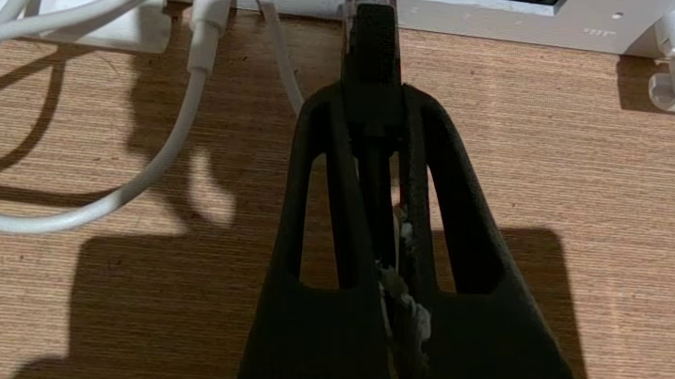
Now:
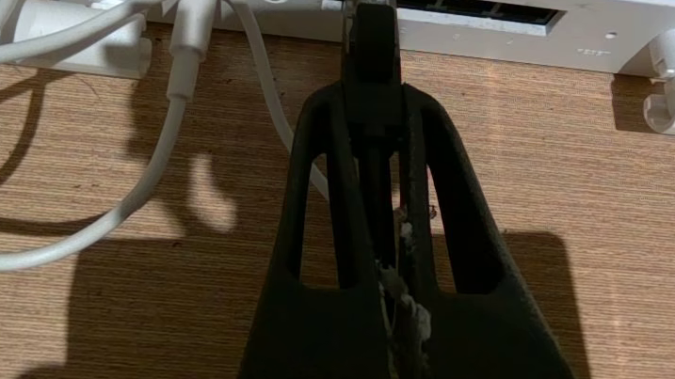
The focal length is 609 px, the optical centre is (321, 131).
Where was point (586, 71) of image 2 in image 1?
[593, 51]
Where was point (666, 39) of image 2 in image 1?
[672, 19]
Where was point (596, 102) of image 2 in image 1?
[601, 82]
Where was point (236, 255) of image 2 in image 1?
[252, 226]
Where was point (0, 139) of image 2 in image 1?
[22, 113]
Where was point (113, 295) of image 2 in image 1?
[133, 264]
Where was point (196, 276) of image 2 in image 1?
[213, 246]
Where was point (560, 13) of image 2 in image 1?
out of view
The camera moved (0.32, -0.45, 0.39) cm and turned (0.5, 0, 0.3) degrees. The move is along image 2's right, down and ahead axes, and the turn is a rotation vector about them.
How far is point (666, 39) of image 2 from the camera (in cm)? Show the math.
Match in image 1: (672, 19)
Lens distortion: small
Corrected for the turn = (672, 19) rotated by (-0.5, 0, -0.3) degrees = (671, 23)
Parallax in y = 23 - 39 = -16 px
Pixels from centre = 23 - 131 = -108 px
Depth = (focal length · move down - pixels from centre · move ahead) / parallax = (609 · (-0.45) - (-108) · 0.39) / (-16) = (-274.05 - (-42.12)) / (-16) = -231.93 / (-16) = 14.5 cm
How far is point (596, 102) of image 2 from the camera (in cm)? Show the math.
Match in image 1: (601, 82)
Lens distortion: small
Corrected for the turn = (601, 82) rotated by (-0.5, 0, -0.3) degrees = (601, 86)
Parallax in y = 86 - 102 = -16 px
Pixels from centre = 86 - 131 = -45 px
Depth = (focal length · move down - pixels from centre · move ahead) / parallax = (609 · (-0.45) - (-45) · 0.39) / (-16) = (-274.05 - (-17.55)) / (-16) = -256.5 / (-16) = 16.0 cm
